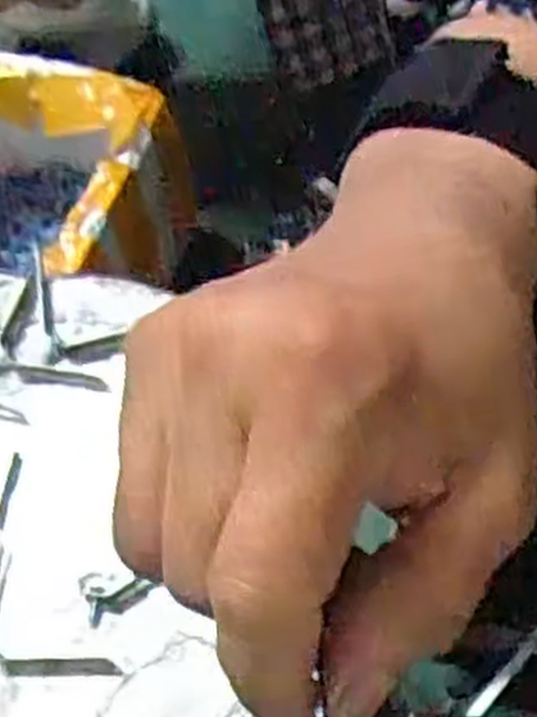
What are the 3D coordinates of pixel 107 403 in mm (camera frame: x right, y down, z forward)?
(-72, 21, 448)

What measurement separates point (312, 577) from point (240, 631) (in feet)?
0.052

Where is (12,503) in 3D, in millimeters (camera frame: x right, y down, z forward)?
(-107, 62, 419)

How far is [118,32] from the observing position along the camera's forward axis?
89.1cm

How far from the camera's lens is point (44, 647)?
0.382 metres

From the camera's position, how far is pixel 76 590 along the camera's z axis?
395 millimetres

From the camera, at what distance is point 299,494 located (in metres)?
0.164

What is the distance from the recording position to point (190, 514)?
0.179 metres

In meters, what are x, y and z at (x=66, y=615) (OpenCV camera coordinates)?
(-0.081, 0.102, 0.390)

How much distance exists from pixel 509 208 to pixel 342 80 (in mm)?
767

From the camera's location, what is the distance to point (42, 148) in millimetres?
770

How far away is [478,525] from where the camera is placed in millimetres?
184

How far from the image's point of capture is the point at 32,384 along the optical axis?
0.454 metres

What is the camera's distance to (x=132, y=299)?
0.475m
